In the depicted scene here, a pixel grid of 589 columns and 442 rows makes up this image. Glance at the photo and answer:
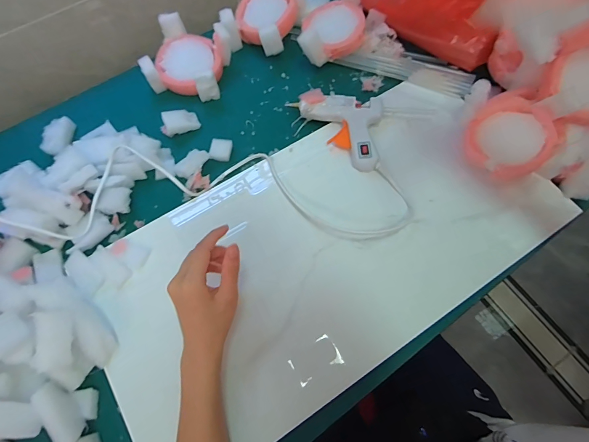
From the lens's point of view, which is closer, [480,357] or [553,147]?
[553,147]

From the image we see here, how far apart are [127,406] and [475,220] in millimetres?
467

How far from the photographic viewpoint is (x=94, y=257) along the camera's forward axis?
0.415 m

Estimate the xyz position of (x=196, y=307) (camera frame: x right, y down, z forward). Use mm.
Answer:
(-91, 79, 310)

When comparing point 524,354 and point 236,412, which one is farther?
point 524,354

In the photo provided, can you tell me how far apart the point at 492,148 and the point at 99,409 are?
549 mm

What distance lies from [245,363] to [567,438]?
1.036 feet

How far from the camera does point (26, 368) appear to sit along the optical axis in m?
0.355

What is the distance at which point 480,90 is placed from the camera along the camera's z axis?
1.433 feet

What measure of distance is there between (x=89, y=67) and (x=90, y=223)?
0.406 meters

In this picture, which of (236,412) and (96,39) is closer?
(236,412)

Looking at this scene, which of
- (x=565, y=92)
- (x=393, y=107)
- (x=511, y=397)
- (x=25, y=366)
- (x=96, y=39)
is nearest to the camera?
(x=25, y=366)

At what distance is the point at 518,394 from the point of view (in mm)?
1032

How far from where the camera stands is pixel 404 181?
45.5cm

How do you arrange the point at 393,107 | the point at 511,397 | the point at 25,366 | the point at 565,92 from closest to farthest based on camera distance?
the point at 25,366 → the point at 565,92 → the point at 393,107 → the point at 511,397

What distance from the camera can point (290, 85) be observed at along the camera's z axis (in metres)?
0.538

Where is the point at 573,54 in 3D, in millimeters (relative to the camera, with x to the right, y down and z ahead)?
(322, -192, 387)

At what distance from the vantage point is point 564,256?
1.186 m

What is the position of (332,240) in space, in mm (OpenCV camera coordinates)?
(49, 25, 427)

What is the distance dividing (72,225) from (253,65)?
1.192ft

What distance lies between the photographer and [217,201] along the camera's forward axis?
1.491ft

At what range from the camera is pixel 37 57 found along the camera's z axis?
0.604 m

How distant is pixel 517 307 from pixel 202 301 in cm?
117.8
